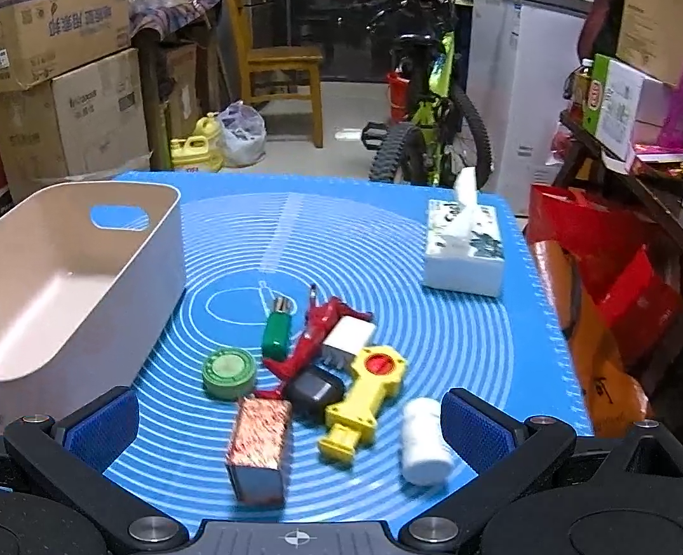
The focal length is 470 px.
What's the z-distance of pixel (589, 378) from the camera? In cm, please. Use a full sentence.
The camera is separated from pixel (589, 378) by 75.7 centimeters.
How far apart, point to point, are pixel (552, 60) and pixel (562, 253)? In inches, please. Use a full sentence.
The actual distance between pixel (552, 60) and pixel (562, 253) is close to 35.4 inches.
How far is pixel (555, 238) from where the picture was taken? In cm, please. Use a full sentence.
Seen from the camera, pixel (555, 238) lies at a depth of 118.0 centimeters.
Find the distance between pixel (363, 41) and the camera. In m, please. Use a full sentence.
In this image, the depth of pixel (363, 41) is roughly 3.153 meters.
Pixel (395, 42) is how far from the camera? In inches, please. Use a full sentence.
Relative to the camera, pixel (395, 42) sits at a depth of 37.9 inches.
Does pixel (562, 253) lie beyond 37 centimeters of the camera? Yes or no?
Yes
